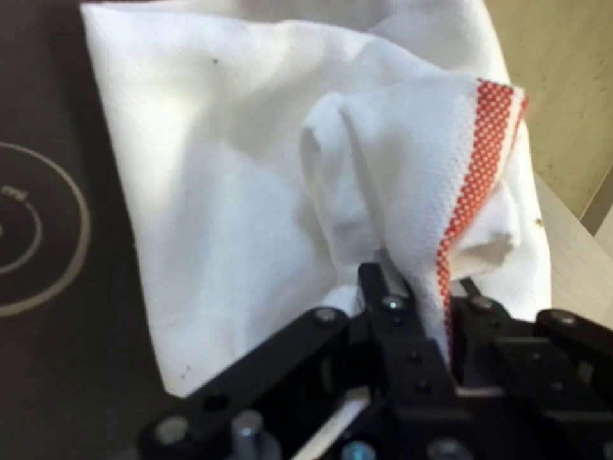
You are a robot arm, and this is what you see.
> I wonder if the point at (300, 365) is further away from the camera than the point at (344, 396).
No.
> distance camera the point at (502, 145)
11.9 cm.
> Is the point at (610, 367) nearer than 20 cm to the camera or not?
Yes.
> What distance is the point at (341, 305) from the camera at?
13.9 cm.
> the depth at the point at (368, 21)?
19.2 cm.
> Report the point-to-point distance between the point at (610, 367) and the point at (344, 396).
6.4 cm.
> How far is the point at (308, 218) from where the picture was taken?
15.8 cm.
